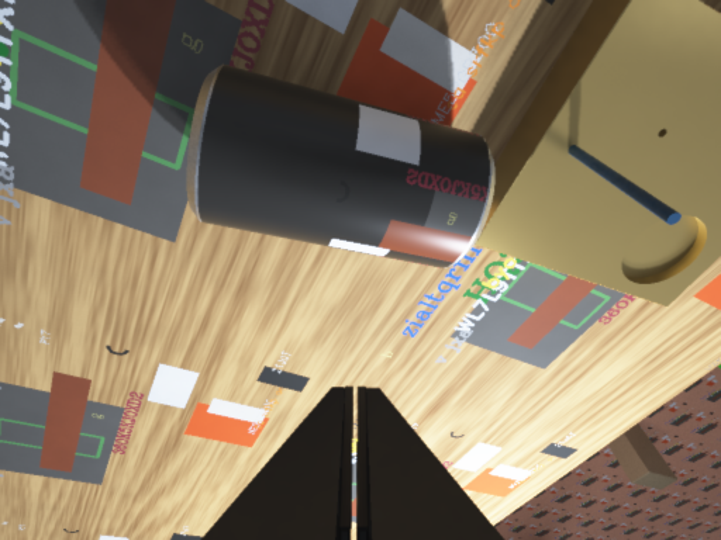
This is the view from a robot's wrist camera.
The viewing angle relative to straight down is 36°.
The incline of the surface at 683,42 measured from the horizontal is 0°.
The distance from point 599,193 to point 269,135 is 7 in.
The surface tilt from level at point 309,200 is 1°.
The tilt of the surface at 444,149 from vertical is 31°.
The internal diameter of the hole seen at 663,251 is 2 in.
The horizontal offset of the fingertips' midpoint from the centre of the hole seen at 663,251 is 8 in.
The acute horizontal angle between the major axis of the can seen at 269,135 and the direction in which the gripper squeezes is 15°.
